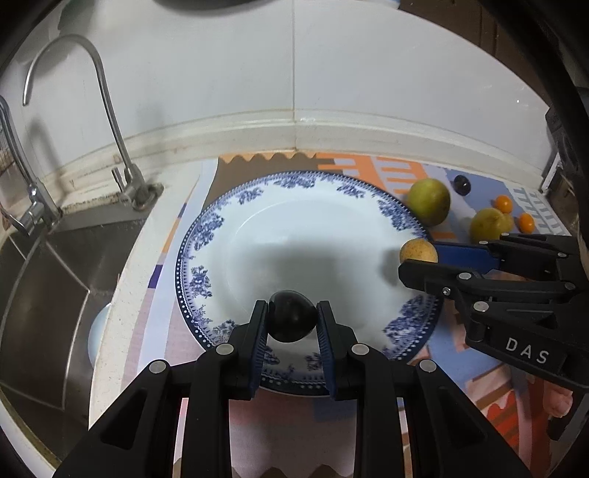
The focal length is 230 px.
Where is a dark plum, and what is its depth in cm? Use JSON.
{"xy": [291, 316], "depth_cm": 10.7}
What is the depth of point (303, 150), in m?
0.313
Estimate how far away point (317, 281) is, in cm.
16.6
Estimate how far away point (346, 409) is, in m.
0.107
